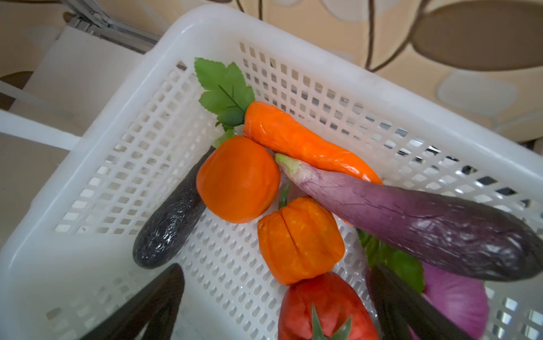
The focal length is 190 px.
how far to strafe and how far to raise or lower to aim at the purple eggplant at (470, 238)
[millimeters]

103 right; 9 up

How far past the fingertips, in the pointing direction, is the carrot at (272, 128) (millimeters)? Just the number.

101

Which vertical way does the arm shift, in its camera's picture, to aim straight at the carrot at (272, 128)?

up

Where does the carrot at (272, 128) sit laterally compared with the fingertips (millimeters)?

3 left

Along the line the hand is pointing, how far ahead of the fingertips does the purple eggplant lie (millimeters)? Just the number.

11

